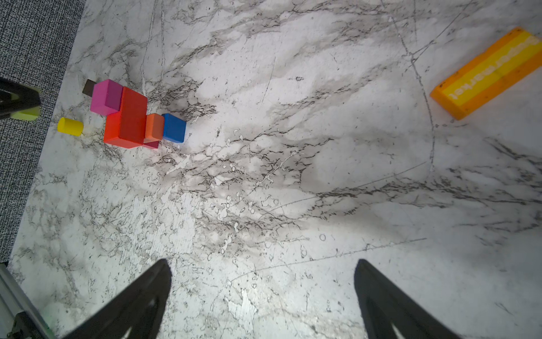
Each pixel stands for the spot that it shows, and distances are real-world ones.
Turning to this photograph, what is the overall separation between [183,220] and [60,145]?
435mm

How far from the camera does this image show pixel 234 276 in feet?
0.662

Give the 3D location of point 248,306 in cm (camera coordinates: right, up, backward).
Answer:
(-1.4, -13.5, -19.0)

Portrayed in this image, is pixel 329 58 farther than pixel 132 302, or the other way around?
pixel 329 58

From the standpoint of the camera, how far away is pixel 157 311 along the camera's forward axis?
0.275ft

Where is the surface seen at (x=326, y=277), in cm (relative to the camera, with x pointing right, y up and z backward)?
(5.6, -9.4, -16.5)

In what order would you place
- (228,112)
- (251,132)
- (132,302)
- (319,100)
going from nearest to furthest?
(132,302), (319,100), (251,132), (228,112)

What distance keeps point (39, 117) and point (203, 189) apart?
0.639 m

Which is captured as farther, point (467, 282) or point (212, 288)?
point (212, 288)

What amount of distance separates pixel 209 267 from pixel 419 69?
27.5 cm

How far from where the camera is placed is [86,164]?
37.5 cm

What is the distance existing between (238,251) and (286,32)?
0.242 meters

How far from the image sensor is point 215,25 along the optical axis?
28.0 centimetres

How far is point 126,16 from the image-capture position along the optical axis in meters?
0.406

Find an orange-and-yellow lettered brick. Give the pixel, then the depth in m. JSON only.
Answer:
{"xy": [487, 73], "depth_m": 0.132}

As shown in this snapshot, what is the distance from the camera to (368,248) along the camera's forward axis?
0.156 meters

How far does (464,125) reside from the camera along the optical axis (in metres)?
0.143

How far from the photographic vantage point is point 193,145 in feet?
0.849
